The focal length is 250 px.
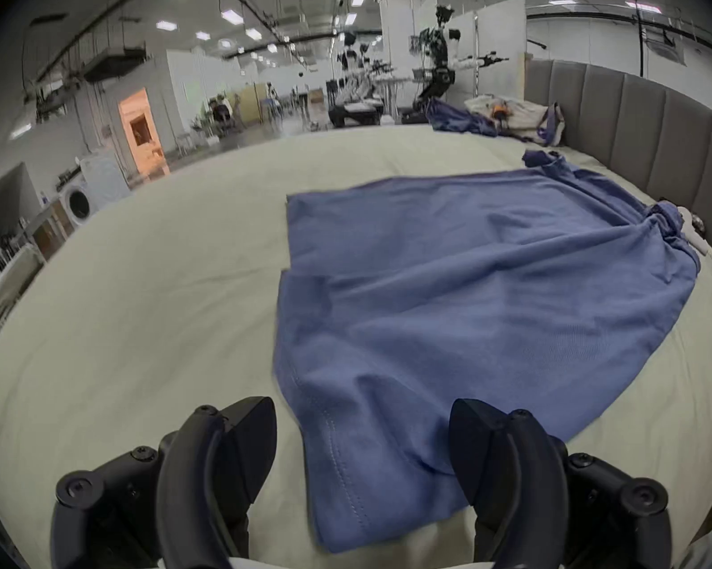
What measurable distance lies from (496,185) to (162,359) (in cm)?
42.4

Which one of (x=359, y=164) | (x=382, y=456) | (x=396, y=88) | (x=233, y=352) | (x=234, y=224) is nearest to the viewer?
(x=382, y=456)

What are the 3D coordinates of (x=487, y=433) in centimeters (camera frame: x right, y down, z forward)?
(4.5, 5.1, 6.9)

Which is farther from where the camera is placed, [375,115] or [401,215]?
[375,115]

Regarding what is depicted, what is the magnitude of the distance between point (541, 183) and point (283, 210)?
0.385m

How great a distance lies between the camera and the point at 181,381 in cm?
13.4

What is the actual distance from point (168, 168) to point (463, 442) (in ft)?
20.012

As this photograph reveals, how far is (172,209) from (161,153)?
273.88 inches

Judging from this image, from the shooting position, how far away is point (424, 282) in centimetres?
16.7

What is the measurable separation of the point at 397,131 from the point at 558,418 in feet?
2.638

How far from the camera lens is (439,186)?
0.304 metres

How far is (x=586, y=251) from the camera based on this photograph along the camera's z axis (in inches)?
6.78

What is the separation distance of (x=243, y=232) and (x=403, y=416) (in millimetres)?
253

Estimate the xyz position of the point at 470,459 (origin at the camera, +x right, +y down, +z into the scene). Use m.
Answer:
(0.043, 0.066, 0.074)

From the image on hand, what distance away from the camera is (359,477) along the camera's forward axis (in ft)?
0.296

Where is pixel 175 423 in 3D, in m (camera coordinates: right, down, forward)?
(-0.110, 0.083, 0.112)

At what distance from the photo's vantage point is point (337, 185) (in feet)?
1.132

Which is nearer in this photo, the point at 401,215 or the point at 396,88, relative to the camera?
the point at 401,215

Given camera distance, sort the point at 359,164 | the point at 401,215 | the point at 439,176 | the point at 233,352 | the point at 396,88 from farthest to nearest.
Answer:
the point at 396,88
the point at 359,164
the point at 439,176
the point at 401,215
the point at 233,352

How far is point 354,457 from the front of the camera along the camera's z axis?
3.79 inches

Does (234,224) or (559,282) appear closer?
(559,282)

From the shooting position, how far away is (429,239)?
0.215m

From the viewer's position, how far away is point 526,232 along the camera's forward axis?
0.212m
